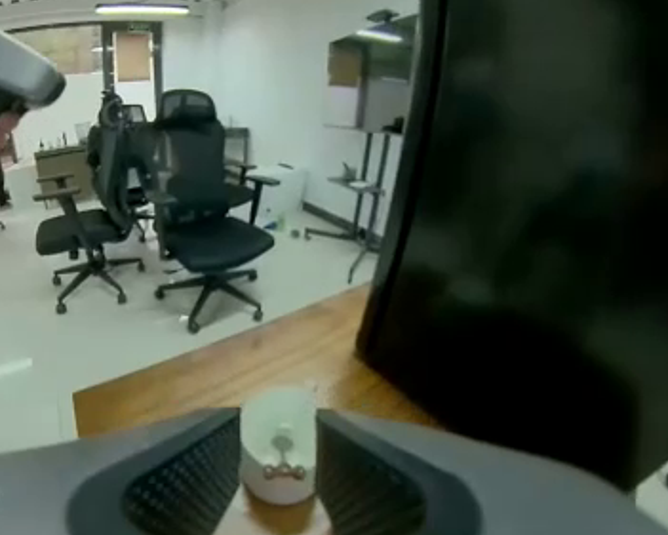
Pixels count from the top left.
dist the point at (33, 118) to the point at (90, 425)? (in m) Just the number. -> 5.164
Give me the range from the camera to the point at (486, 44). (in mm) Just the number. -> 204
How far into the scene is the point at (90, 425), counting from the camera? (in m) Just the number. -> 0.230
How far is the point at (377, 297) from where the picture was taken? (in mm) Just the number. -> 372
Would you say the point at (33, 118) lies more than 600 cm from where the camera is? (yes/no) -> No
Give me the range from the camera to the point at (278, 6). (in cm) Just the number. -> 261.2
